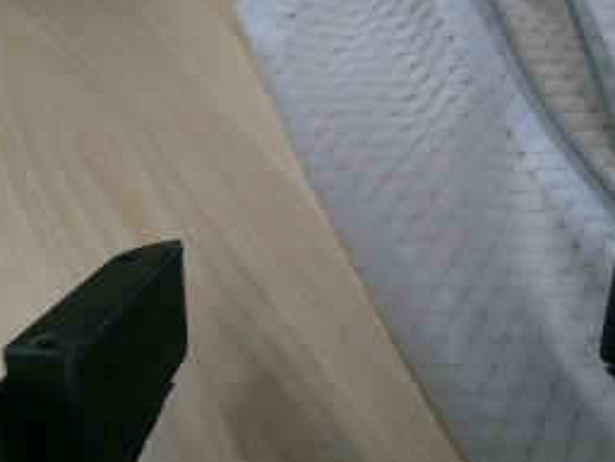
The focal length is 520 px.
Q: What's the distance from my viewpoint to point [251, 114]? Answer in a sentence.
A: The camera is separated from point [251, 114] by 14.9 centimetres.
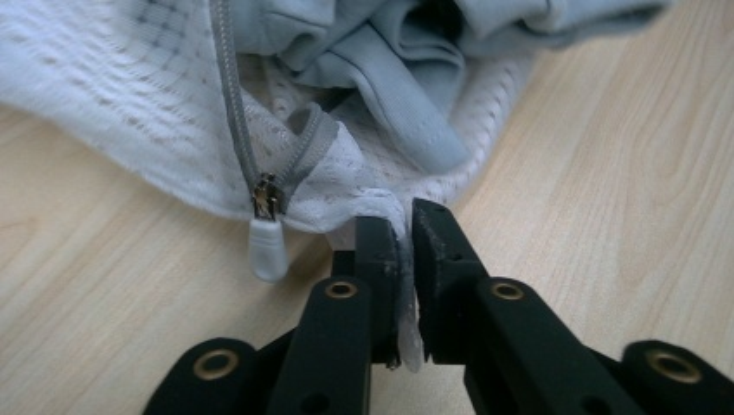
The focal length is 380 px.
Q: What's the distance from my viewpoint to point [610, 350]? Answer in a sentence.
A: The camera is separated from point [610, 350] by 12.1 centimetres.
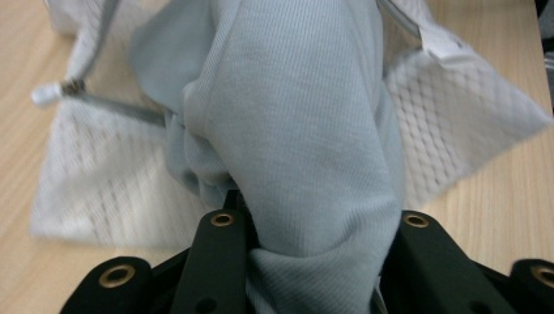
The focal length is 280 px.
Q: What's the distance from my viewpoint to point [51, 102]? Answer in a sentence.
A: The camera is separated from point [51, 102] by 18.2 centimetres.
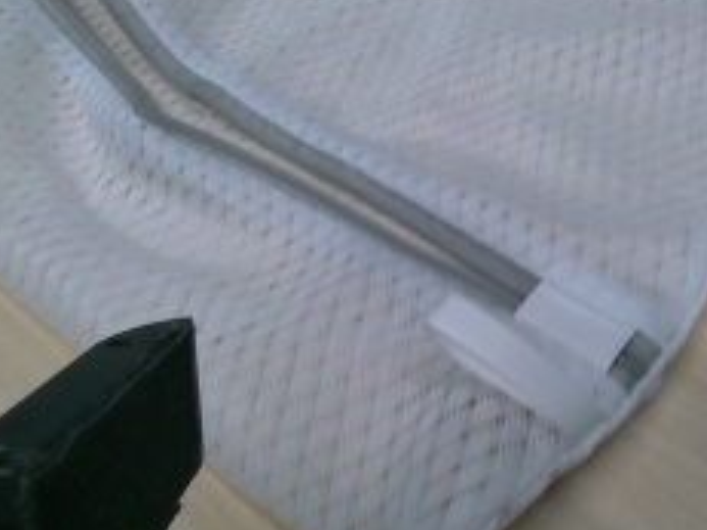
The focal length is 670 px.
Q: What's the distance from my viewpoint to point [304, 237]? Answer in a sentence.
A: The camera is separated from point [304, 237] by 17.0 centimetres.
